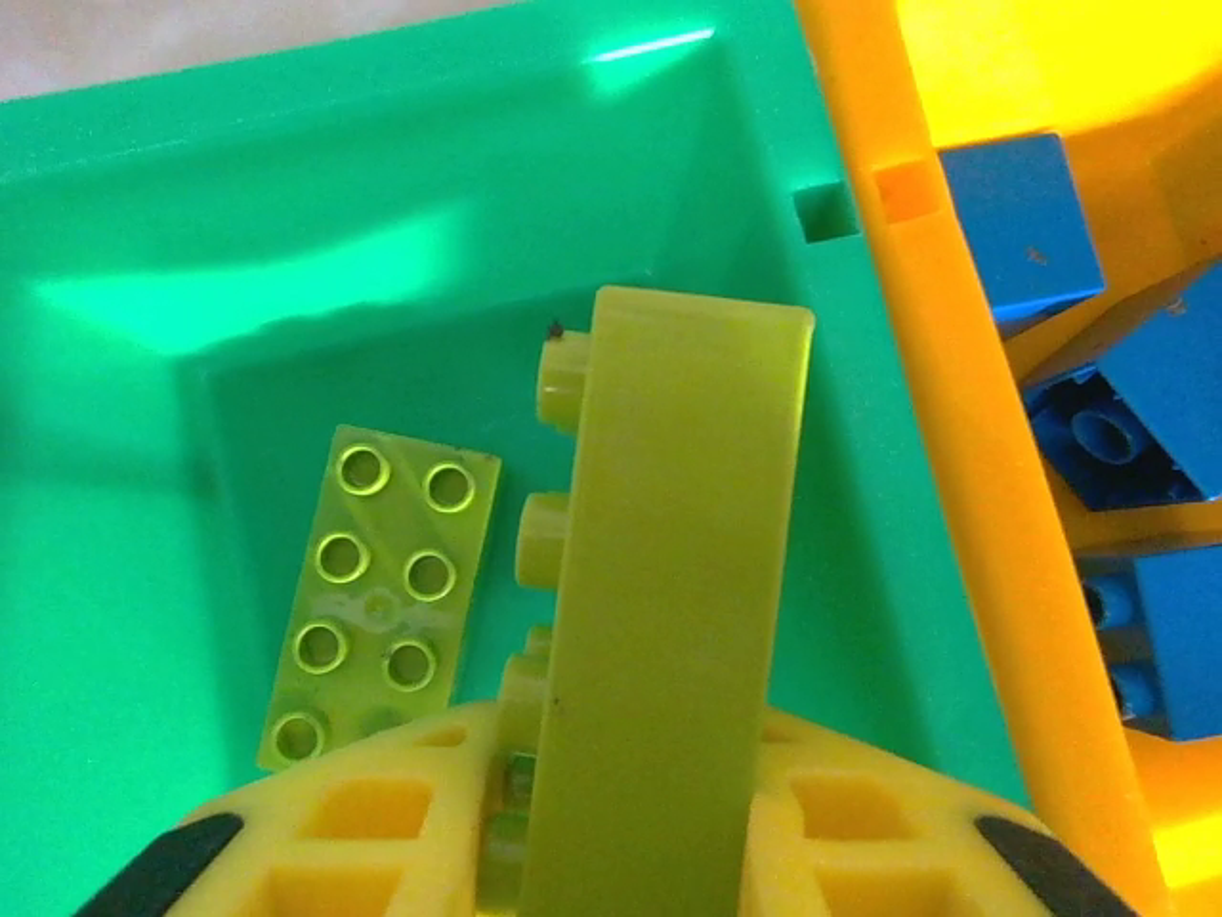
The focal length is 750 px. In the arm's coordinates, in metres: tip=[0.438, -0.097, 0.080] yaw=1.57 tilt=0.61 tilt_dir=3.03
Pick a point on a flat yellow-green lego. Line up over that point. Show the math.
Flat yellow-green lego: pixel (382, 593)
Spot straight below the gripper: (604, 739)
Offset right in the image: about -0.036 m
Offset up in the image: about 0.017 m
Image right, in the arm's axes = (cos(yaw), sin(yaw)) = (cos(1.57), sin(1.57)) = (0.001, 1.000)
Image up, in the arm's axes = (-sin(yaw), cos(yaw)) = (-1.000, 0.001)
Move = offset right * image right + offset up * image up = -0.036 * (0.001, 1.000) + 0.017 * (-1.000, 0.001) = (-0.017, -0.036) m
Target = tip + move = (0.438, -0.097) + (-0.017, -0.036) = (0.421, -0.133) m
Distance to move = sqrt((-0.017)^2 + (-0.036)^2) = 0.040 m
Lined up to begin with (within 0.02 m)? 0.040 >= 0.02, so no
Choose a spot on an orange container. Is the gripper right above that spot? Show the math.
Orange container: pixel (955, 384)
Spot straight below the gripper: (604, 739)
Offset right in the image: about 0.038 m
Offset up in the image: about 0.042 m
Image right, in the arm's axes = (cos(yaw), sin(yaw)) = (cos(1.57), sin(1.57)) = (0.001, 1.000)
Image up, in the arm's axes = (-sin(yaw), cos(yaw)) = (-1.000, 0.001)
Move = offset right * image right + offset up * image up = 0.038 * (0.001, 1.000) + 0.042 * (-1.000, 0.001) = (-0.042, 0.038) m
Target = tip + move = (0.438, -0.097) + (-0.042, 0.038) = (0.396, -0.059) m
Distance to move = sqrt((-0.042)^2 + 0.038^2) = 0.057 m
Lined up (within 0.02 m)? 0.057 >= 0.02, so no
